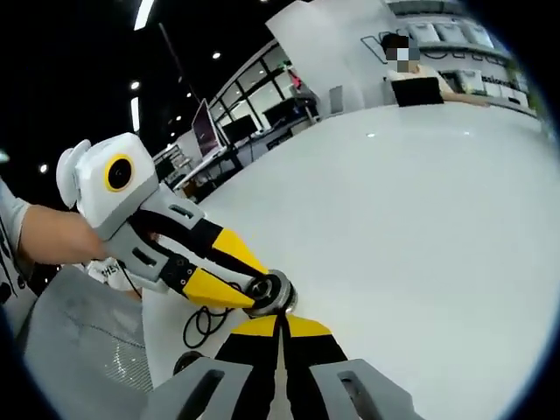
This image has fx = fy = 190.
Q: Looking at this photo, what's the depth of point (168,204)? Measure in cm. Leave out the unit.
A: 14.0
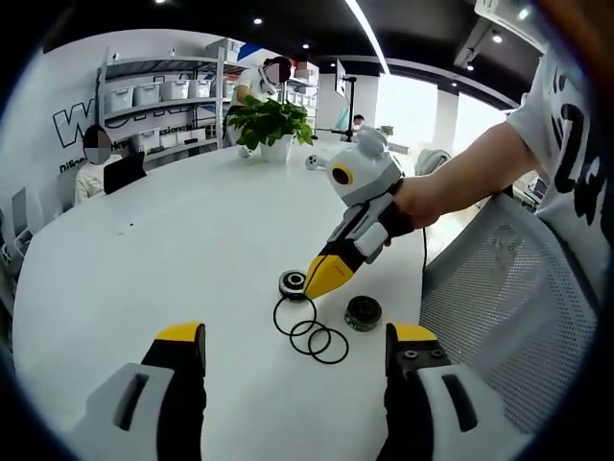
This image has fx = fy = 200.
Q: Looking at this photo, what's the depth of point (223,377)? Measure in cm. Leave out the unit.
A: 15.0
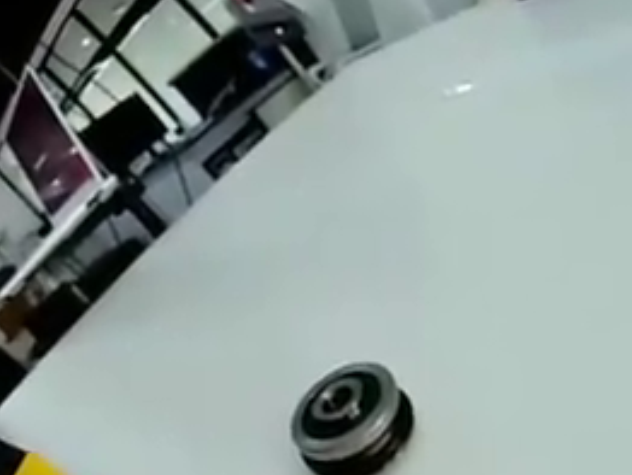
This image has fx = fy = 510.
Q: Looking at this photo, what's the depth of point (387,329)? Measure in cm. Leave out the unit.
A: 22.6
